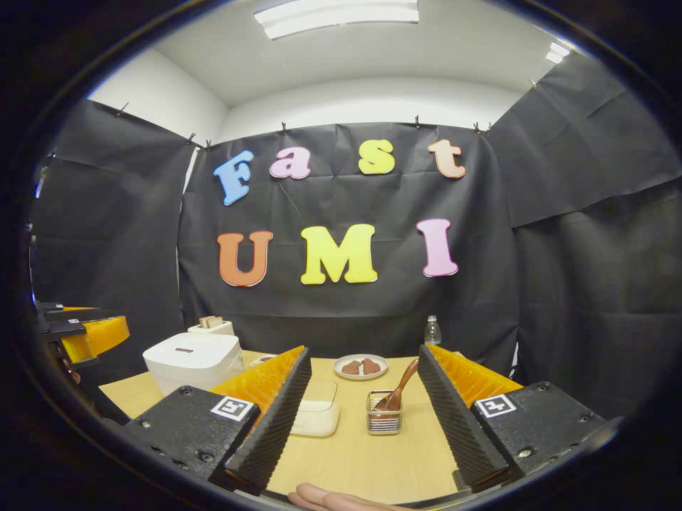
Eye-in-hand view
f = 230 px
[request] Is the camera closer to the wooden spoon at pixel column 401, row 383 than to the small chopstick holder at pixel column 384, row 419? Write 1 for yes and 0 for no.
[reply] 0
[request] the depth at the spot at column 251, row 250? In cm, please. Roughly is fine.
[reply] 107
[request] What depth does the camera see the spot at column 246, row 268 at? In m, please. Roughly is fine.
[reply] 1.05
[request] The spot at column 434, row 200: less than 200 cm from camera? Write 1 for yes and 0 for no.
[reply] 1
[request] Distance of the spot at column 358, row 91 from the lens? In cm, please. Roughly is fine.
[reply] 140
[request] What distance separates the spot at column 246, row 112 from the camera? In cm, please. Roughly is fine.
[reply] 150
